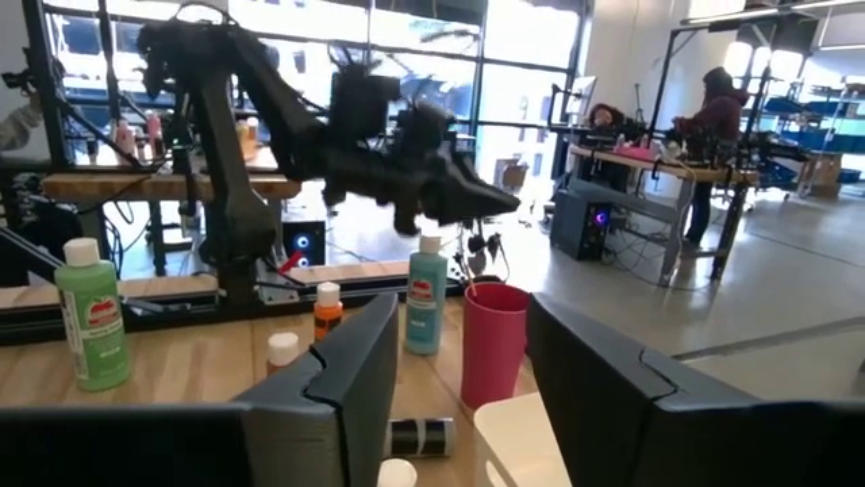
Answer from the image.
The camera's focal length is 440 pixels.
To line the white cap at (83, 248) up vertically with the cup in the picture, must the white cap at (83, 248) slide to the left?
no
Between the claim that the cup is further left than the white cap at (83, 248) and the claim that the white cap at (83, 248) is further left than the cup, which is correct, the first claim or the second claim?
the second claim
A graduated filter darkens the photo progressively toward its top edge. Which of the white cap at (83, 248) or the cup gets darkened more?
the white cap
